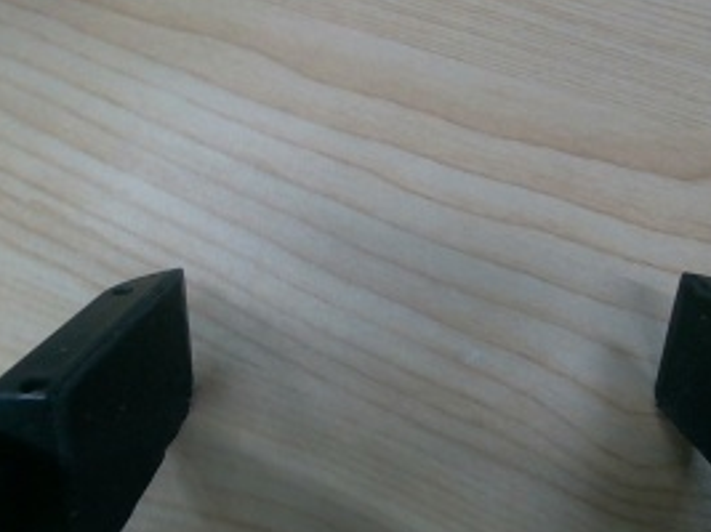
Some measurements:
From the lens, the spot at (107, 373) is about 67 millimetres away.
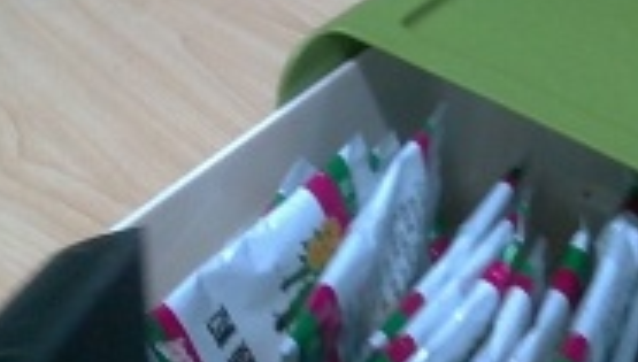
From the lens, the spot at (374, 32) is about 177 millimetres away.
